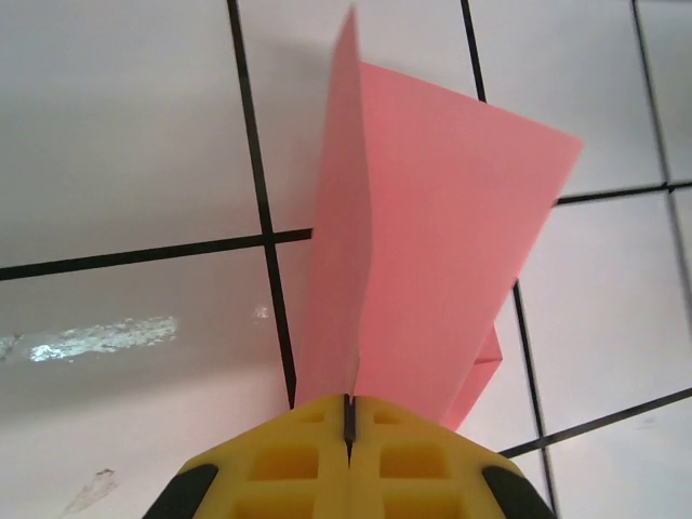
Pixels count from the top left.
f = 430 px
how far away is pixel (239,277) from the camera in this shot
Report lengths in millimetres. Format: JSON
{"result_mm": 149}

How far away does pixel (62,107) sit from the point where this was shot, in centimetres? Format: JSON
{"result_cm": 13.7}

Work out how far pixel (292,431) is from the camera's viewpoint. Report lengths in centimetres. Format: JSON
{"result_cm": 7.5}

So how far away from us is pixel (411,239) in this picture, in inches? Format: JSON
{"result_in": 4.9}

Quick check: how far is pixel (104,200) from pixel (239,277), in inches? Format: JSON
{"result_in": 2.0}

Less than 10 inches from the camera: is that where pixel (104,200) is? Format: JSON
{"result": true}

